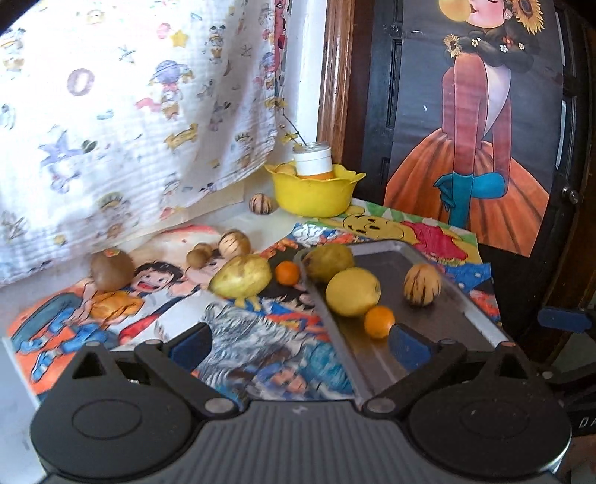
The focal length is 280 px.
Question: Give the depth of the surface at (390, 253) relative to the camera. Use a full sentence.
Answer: In camera coordinates, the surface at (390, 253) has a depth of 44.7cm.

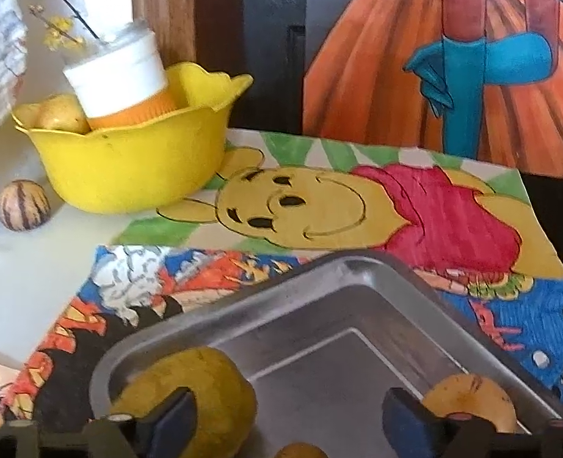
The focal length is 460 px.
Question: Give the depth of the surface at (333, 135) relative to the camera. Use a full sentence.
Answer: In camera coordinates, the surface at (333, 135) has a depth of 75.5cm.

